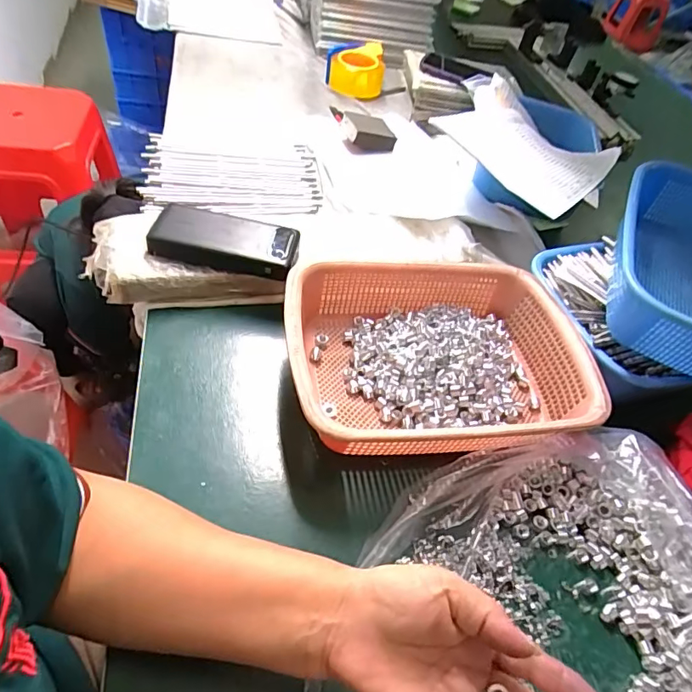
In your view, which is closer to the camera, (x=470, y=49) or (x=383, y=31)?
(x=383, y=31)

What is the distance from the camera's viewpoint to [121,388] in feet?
3.78

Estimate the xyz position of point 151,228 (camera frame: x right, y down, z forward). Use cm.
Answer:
(-20.5, -12.4, 51.4)

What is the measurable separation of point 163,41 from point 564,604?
158.9 cm

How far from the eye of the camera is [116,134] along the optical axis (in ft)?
5.69

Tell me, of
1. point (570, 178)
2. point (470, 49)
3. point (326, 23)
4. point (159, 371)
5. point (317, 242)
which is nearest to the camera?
point (159, 371)

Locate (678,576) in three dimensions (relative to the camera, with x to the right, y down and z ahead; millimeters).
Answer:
(275, 191, 403)

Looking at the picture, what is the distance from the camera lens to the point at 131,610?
29.6 cm

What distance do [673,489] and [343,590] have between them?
13.13 inches

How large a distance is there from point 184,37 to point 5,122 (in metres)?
0.49

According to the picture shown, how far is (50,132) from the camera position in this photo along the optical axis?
44.39 inches

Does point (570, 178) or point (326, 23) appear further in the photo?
point (326, 23)

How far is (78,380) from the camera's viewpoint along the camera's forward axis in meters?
1.15

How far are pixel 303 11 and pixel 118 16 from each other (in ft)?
2.18

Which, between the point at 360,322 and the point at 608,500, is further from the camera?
the point at 360,322

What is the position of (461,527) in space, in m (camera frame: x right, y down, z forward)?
(0.100, 0.157, 0.422)

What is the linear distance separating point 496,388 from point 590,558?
6.84 inches

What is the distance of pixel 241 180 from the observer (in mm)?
683

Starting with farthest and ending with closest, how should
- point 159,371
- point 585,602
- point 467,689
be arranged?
point 159,371, point 585,602, point 467,689

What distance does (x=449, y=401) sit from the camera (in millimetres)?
486

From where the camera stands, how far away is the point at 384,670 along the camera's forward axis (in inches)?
10.85

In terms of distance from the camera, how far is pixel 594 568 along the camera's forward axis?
0.42 m

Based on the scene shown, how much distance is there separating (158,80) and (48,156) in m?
0.69
